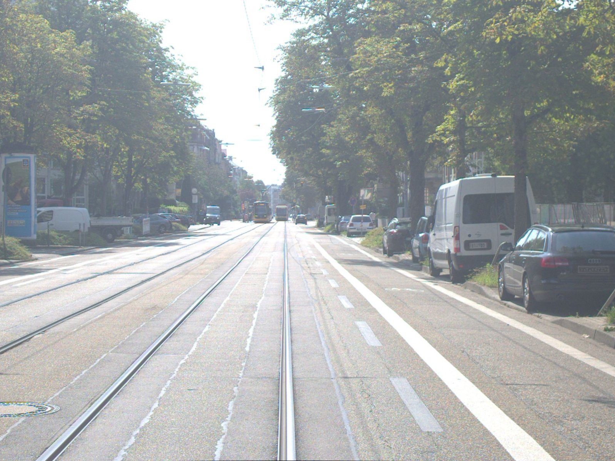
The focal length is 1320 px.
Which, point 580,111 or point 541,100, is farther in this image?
point 580,111

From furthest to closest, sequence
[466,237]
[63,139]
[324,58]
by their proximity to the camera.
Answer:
[63,139]
[324,58]
[466,237]

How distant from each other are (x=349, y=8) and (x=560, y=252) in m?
27.4

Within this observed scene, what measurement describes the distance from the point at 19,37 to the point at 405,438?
1366 inches

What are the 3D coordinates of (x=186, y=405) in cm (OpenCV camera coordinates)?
(-95, 136, 1028)

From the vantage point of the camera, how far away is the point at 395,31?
146 ft

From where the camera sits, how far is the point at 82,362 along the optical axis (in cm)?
1307

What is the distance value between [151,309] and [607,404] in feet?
34.0

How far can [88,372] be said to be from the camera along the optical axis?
40.3 feet

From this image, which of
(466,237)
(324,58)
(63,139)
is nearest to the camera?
(466,237)

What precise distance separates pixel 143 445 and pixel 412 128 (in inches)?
1564

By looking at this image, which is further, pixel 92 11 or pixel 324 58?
pixel 92 11

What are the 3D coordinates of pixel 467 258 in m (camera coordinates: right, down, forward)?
(3.73, 0.64, 30.69)

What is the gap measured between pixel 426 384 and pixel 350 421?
2312mm

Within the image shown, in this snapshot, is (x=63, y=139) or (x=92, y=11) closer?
(x=63, y=139)

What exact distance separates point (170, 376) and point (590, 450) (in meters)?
4.61

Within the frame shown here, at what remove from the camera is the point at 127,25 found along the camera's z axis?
226 feet

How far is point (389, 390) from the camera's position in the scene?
443 inches

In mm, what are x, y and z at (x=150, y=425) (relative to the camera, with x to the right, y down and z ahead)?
(-1117, 1371, 9321)

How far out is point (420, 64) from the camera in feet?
142

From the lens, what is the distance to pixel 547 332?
17.8 metres

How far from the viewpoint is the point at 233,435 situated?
897 cm

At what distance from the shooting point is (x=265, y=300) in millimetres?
22528
